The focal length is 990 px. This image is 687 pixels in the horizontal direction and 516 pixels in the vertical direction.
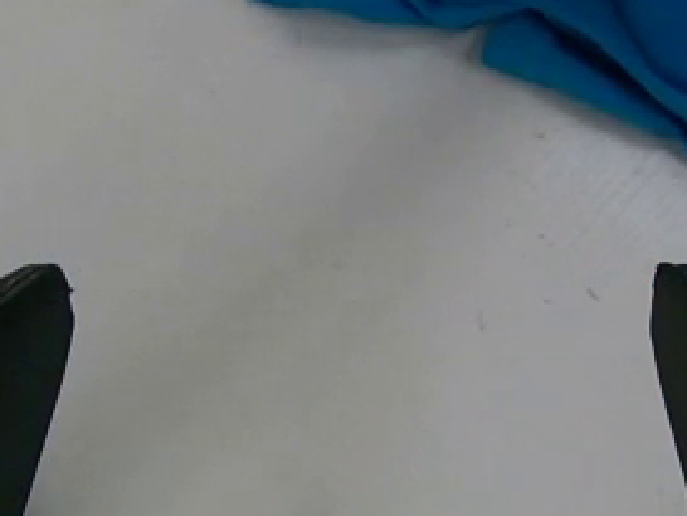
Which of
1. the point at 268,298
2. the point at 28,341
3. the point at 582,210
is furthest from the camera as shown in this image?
the point at 268,298

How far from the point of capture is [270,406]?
0.291 meters

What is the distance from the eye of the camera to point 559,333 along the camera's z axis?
271mm

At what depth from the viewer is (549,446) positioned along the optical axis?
0.268 m

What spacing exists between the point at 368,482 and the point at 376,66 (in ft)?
0.397

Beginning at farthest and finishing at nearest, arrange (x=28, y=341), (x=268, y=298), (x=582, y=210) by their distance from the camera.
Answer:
(x=268, y=298), (x=582, y=210), (x=28, y=341)

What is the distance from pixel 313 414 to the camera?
28.8 cm

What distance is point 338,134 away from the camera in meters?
0.296

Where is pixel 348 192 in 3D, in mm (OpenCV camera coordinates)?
(2, -20, 293)

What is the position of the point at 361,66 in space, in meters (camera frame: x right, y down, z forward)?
(0.006, -0.058, 0.297)

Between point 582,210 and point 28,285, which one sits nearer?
point 28,285

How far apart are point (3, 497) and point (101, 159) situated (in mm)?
197

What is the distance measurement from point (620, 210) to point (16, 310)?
18.2 cm

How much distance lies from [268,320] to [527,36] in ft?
0.365

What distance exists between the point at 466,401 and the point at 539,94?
9.0 centimetres

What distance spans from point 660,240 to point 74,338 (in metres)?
0.178

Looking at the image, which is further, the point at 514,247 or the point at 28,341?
the point at 514,247

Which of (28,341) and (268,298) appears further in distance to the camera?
(268,298)

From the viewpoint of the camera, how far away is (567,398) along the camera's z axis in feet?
0.881

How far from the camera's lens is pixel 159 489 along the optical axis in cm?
29.7

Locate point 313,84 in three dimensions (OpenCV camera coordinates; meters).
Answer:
(-0.009, -0.053, 0.300)

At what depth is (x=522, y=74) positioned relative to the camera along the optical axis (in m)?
0.274

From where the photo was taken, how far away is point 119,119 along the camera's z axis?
31.7 centimetres
